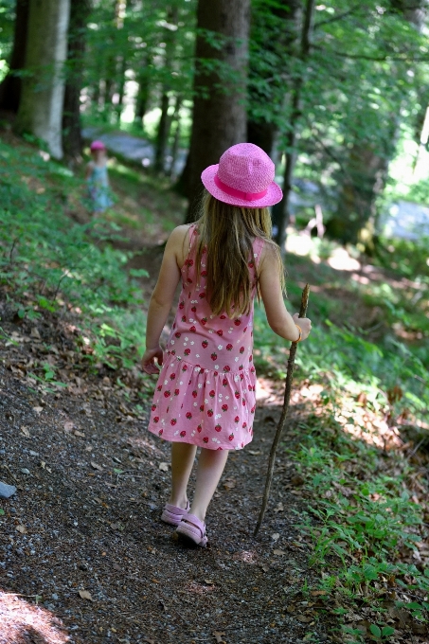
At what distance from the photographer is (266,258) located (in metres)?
3.10

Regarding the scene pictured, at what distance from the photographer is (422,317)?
13.1 meters

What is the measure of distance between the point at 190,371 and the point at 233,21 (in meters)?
5.42

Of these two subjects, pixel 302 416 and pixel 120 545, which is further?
pixel 302 416

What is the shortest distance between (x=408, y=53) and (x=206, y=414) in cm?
699

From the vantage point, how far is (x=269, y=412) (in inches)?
224

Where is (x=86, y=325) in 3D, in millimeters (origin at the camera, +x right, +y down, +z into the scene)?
(-1025, 27, 5121)

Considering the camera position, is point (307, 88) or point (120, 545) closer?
point (120, 545)

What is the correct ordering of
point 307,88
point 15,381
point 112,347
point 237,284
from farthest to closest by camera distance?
point 307,88
point 112,347
point 15,381
point 237,284

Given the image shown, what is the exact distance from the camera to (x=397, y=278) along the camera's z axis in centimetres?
1647

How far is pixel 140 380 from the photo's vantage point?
521cm

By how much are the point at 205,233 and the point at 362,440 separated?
8.90 feet

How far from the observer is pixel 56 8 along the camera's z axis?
11375 mm

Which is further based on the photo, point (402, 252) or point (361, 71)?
point (402, 252)

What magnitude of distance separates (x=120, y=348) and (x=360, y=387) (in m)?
2.28

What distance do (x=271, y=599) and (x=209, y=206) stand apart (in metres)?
1.92

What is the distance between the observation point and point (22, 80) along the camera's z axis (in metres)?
12.1

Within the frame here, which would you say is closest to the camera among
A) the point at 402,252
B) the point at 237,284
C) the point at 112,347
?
the point at 237,284

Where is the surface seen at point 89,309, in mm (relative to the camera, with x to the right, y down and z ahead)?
(-1039, -106, 5309)

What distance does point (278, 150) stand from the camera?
902 cm

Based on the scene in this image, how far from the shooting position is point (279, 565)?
3359 mm

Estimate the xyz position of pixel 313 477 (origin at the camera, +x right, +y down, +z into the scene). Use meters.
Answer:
(0.64, 1.00, 4.11)

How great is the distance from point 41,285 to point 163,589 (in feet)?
9.65
